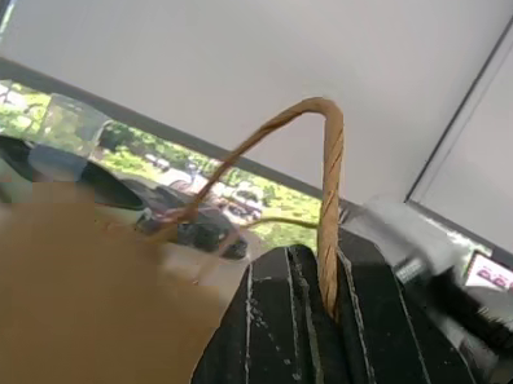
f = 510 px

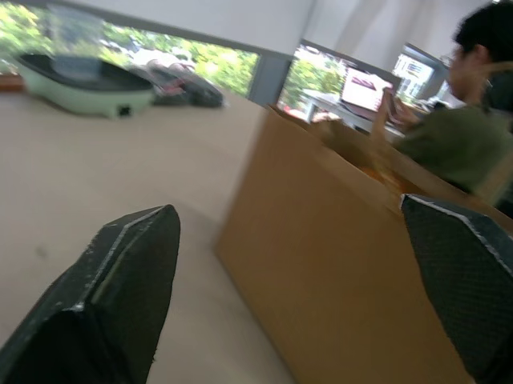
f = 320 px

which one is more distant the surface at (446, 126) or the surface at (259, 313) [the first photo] Probably the surface at (446, 126).
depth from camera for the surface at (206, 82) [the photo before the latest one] Its depth is about 98 cm.
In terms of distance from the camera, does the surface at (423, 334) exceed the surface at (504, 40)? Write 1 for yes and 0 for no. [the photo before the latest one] 0
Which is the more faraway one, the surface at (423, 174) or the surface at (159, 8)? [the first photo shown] It would be the surface at (423, 174).
